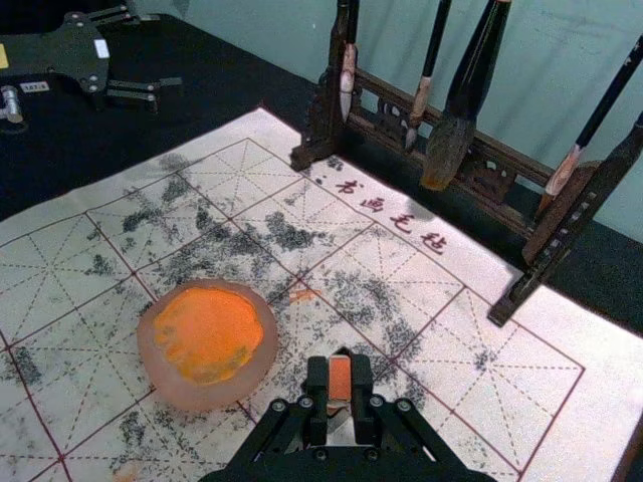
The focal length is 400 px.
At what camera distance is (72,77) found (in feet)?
1.004

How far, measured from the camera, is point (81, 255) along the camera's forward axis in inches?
13.47

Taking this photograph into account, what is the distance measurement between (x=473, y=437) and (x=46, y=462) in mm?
264

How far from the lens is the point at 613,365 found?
0.286m

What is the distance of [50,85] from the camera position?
1.023 ft

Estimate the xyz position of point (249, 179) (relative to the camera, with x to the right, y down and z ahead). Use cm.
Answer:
(-7.4, -6.6, 41.9)

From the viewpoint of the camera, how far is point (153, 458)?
0.240m

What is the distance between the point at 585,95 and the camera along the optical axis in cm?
34.6

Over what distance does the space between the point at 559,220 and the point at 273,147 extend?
0.302 m

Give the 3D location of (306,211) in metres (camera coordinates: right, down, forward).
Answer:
(-0.012, -0.029, 0.389)

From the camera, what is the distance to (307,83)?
1.849 feet

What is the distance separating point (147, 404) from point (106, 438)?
29 mm

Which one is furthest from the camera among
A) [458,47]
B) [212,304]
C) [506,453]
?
[458,47]

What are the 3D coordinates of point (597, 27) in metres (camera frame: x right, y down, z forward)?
(0.225, -0.173, 0.318)

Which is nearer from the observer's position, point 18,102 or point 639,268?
point 18,102

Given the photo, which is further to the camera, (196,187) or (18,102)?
(196,187)

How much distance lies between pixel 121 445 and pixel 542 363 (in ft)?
0.957

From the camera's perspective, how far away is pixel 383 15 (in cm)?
44.3

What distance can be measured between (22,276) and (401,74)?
433 millimetres

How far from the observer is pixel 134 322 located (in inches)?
11.91

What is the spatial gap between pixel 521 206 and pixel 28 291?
0.463 meters

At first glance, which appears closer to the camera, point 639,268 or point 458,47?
point 639,268

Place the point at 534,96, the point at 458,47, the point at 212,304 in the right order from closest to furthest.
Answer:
the point at 212,304
the point at 534,96
the point at 458,47
